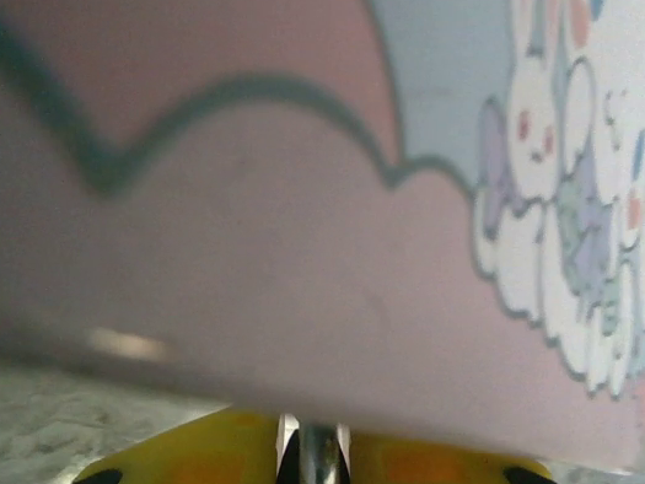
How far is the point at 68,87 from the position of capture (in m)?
0.036

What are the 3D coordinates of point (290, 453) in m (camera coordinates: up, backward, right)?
(-0.030, -0.068, -0.005)

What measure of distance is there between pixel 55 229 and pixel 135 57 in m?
0.015

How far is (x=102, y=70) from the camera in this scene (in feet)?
0.122

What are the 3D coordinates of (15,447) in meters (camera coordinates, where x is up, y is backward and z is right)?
(-0.035, -0.079, -0.052)

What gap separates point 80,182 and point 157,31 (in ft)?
0.045

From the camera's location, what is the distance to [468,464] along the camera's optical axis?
0.066 metres

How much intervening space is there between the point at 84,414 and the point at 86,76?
0.238 feet

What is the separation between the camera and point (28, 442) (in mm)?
80

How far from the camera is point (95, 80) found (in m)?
0.037

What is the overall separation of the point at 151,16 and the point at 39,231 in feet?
0.064

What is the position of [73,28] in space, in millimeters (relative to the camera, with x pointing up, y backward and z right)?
(16, -36, -19)

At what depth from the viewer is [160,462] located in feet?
0.212

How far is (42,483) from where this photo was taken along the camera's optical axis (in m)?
0.083

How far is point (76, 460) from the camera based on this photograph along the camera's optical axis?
8.7 cm

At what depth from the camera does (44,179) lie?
0.037m

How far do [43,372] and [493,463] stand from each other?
2.88 inches
